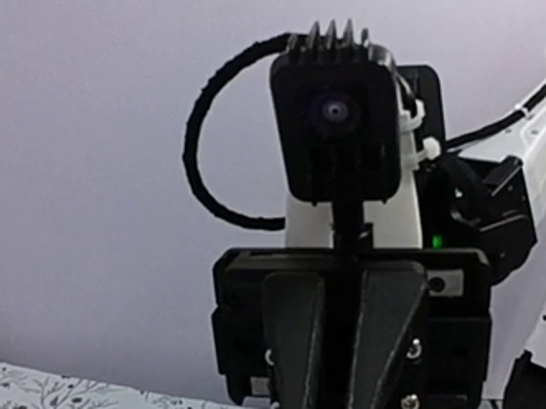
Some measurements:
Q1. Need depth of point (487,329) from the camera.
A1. About 183mm from the camera.

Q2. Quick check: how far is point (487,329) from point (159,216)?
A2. roughly 591mm

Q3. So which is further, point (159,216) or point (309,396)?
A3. It would be point (159,216).

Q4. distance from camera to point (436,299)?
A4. Roughly 190mm from the viewpoint.

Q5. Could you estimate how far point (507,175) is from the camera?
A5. Looks like 297mm.

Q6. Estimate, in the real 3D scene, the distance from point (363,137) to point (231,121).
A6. About 547mm apart.

